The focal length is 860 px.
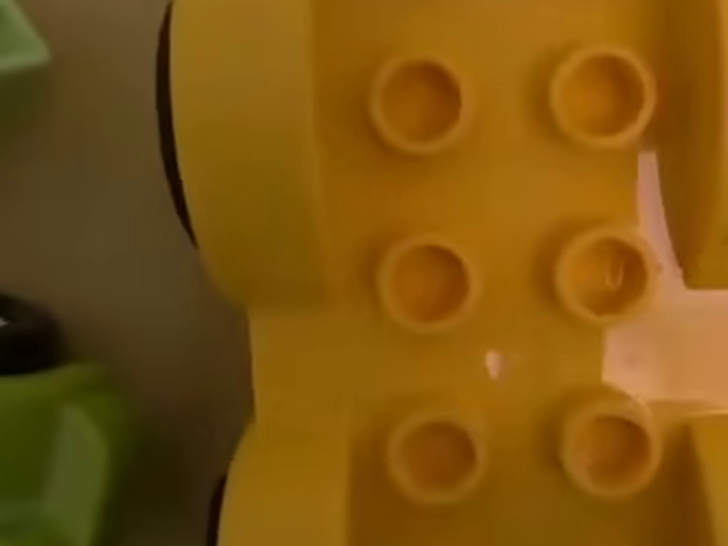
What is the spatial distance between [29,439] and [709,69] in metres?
0.067

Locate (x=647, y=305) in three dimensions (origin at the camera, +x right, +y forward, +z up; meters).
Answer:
(0.023, 0.069, -0.003)

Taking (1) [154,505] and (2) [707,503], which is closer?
(2) [707,503]

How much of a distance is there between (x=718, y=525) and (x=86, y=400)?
0.059m

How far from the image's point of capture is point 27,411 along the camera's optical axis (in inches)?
3.22

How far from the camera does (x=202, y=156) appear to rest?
0.218 ft

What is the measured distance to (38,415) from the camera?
0.271ft

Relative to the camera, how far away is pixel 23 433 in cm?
8.2

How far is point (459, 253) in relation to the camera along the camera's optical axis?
6.9 cm

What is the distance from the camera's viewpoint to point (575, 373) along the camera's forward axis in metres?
0.071

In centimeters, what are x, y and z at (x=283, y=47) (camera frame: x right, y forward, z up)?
(-0.6, 6.5, 1.7)

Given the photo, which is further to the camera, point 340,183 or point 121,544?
point 121,544

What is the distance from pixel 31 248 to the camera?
0.338ft

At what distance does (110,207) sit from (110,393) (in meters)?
0.023

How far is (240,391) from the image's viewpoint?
101 mm

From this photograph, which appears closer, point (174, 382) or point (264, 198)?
point (264, 198)

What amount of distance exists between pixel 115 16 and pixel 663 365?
0.232 feet

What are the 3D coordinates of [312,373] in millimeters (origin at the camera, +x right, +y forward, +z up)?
(-4, 74, -9)

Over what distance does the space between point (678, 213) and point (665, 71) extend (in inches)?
0.46

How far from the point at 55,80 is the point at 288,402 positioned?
0.051m

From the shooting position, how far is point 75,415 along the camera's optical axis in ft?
0.274
